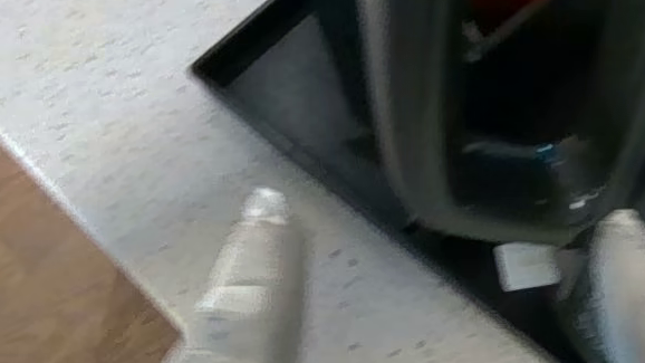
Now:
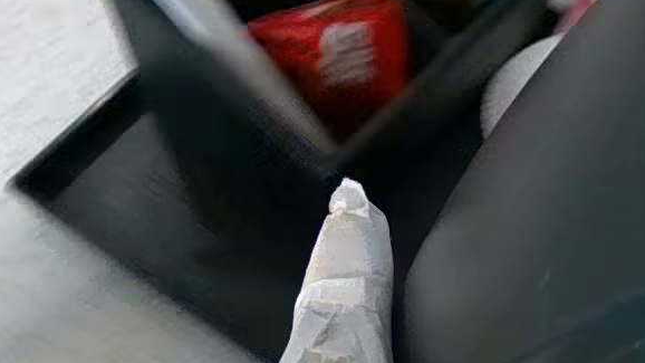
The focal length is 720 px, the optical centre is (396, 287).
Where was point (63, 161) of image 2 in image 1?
[234, 53]
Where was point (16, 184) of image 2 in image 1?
[193, 72]
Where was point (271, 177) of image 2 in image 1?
hidden
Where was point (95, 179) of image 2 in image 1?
[261, 71]
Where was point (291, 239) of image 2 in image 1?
hidden
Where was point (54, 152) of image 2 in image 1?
[226, 45]
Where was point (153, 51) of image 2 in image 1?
out of view
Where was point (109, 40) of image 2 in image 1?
out of view
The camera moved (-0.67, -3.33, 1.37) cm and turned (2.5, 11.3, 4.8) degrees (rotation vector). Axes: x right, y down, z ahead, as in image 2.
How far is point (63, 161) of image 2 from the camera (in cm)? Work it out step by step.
Match in image 1: (234, 53)
Lens distortion: small
Corrected for the turn = (234, 53) rotated by (-2.5, -11.3, -4.8) degrees = (60, 94)
Shift in y = 94 - 161 = -67 px
Pixels from centre = 94 - 287 = -193 px
Depth = (focal length * move down - pixels from centre * move ahead) / shift = (720 * (-3.33) - (-193) * 1.37) / (-67) = (-2397.6 - (-264.41)) / (-67) = -2133.19 / (-67) = 31.8 cm
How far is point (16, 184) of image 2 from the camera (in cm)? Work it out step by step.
Match in image 1: (193, 72)
Lens distortion: small
Corrected for the turn = (193, 72) rotated by (-2.5, -11.3, -4.8) degrees = (14, 115)
Shift in y = 115 - 184 = -69 px
Pixels from centre = 115 - 287 = -172 px
Depth = (focal length * move down - pixels from centre * move ahead) / shift = (720 * (-3.33) - (-172) * 1.37) / (-69) = (-2397.6 - (-235.64)) / (-69) = -2161.96 / (-69) = 31.3 cm
